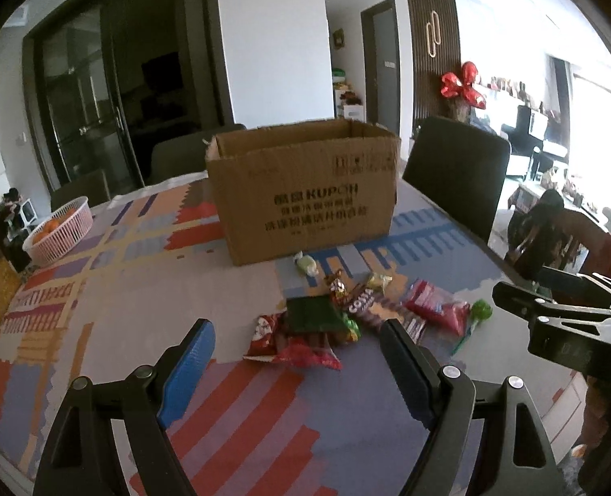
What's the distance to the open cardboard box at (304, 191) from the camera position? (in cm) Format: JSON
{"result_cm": 28}
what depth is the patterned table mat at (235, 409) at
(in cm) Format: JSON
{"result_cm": 18}
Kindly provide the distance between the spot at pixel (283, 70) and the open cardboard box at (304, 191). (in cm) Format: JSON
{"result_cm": 129}
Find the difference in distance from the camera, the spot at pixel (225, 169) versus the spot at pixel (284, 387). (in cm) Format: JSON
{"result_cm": 5}
